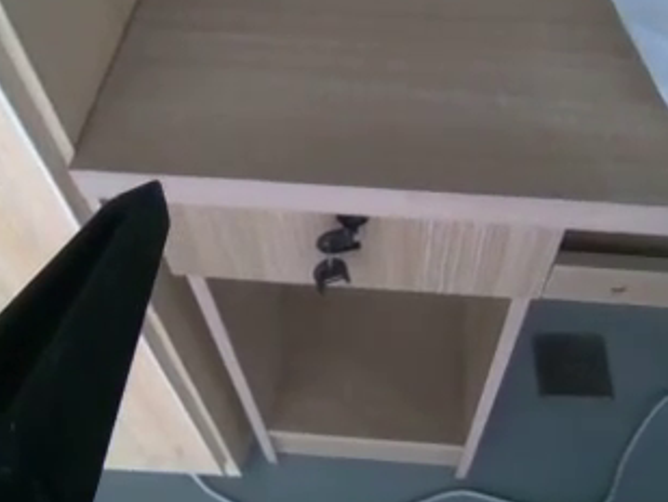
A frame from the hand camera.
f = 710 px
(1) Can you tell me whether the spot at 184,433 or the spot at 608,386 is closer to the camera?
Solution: The spot at 184,433.
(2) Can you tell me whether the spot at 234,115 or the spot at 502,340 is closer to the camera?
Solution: The spot at 234,115.
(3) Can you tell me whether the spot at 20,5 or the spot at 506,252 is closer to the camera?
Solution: The spot at 20,5.
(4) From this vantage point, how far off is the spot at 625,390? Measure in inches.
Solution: Around 40.6in.
